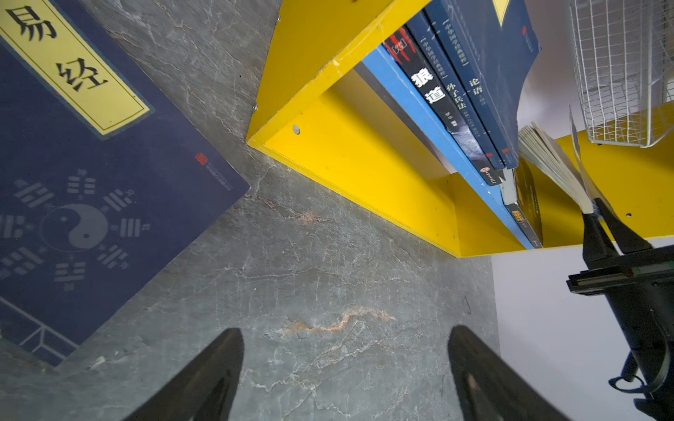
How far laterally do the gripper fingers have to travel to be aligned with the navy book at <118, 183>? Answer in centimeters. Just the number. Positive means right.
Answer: -13.3
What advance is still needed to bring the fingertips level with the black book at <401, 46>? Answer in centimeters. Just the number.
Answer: 10.0
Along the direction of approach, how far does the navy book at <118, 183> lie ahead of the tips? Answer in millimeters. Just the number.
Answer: 74
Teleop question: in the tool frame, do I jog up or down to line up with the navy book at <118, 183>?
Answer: up
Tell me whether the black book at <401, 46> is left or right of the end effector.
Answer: right
